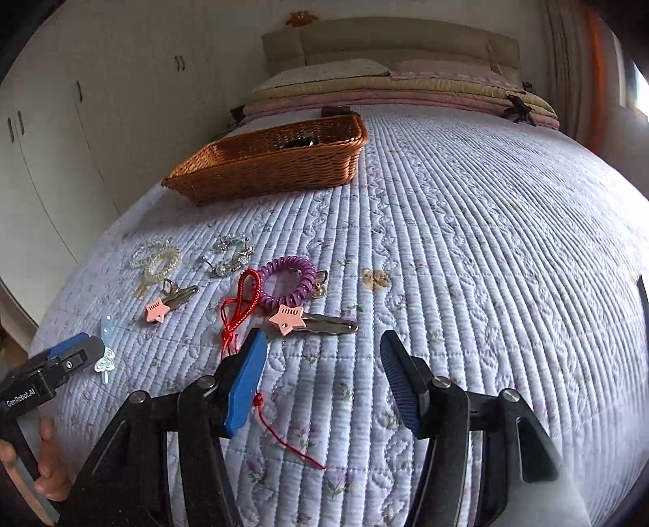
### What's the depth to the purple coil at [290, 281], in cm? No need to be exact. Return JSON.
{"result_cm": 20}

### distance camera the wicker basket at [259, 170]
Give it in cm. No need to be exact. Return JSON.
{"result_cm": 27}

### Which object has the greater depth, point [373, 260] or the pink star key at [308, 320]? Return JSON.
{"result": "point [373, 260]"}

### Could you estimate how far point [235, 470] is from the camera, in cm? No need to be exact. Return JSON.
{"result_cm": 10}

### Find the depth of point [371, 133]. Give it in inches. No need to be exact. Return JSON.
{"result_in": 19}

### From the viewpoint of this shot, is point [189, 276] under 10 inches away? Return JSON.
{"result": true}

